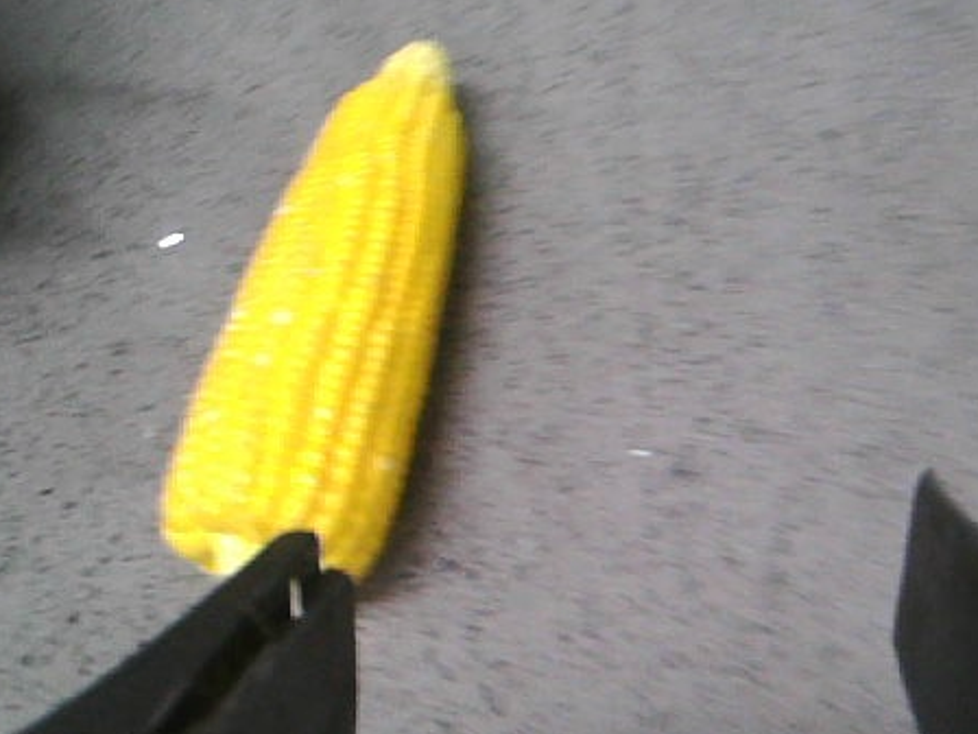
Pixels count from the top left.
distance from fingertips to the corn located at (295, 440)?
5.6 inches.
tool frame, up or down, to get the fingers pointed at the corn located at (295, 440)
Down.
